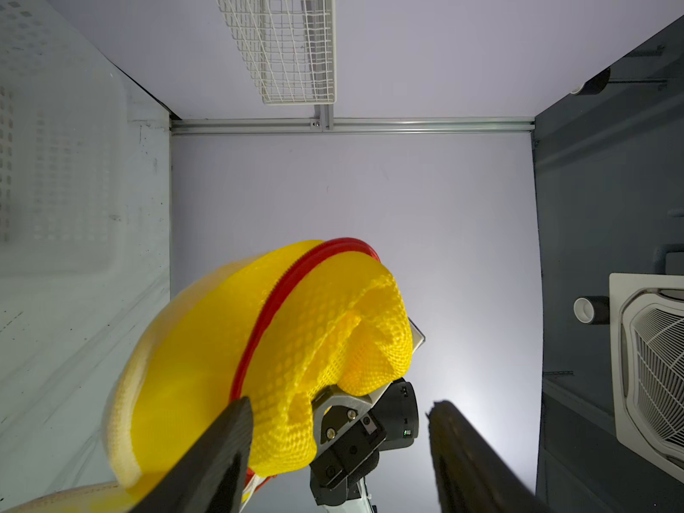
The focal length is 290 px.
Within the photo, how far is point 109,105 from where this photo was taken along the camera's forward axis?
0.39 meters

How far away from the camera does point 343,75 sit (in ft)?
1.88

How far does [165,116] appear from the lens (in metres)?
0.68

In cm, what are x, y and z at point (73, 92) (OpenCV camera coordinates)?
(-34.8, -20.0, 37.5)

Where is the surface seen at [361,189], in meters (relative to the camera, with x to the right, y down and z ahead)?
(0.052, -0.169, 0.772)

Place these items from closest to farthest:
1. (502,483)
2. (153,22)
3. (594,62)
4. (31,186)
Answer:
1. (502,483)
2. (31,186)
3. (153,22)
4. (594,62)

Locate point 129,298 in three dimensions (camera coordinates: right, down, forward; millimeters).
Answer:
(-406, 75, 557)

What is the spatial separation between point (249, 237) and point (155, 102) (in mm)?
346

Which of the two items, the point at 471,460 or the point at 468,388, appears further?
the point at 468,388

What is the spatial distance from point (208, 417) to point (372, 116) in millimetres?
756

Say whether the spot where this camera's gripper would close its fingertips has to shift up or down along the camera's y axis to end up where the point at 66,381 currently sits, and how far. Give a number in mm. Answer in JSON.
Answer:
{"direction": "down", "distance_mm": 122}

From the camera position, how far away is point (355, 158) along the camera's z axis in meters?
0.77

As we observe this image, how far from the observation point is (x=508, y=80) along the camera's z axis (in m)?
0.60

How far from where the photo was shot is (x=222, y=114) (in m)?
0.73

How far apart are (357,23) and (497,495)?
1.811 feet

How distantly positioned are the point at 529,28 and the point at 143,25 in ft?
1.98

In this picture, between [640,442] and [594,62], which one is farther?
[640,442]

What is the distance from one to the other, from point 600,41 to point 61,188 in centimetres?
85.8

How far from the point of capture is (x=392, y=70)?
1.837 feet

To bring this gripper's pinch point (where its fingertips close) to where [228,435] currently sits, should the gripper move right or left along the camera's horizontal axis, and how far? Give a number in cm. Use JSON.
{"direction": "left", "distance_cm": 3.1}

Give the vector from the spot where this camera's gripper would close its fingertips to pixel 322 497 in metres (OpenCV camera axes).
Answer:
(-0.021, 0.182, 0.203)

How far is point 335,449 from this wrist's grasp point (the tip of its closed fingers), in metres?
0.19

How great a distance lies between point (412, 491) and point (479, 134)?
92.1 cm

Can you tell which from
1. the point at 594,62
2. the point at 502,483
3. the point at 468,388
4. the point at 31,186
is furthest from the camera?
the point at 468,388

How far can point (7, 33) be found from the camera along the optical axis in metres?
0.30

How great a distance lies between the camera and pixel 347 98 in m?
0.66

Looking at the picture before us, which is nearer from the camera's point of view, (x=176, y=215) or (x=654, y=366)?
(x=176, y=215)
